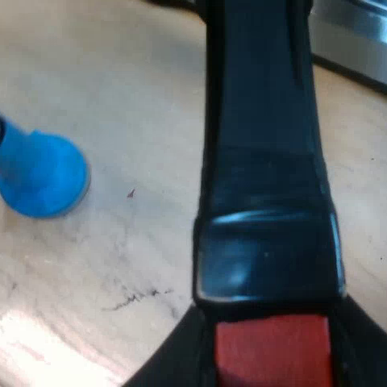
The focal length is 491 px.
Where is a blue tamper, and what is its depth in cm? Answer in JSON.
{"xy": [37, 173], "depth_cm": 25.9}
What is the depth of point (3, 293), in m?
0.277
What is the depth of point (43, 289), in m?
0.276
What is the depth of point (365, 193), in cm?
28.2
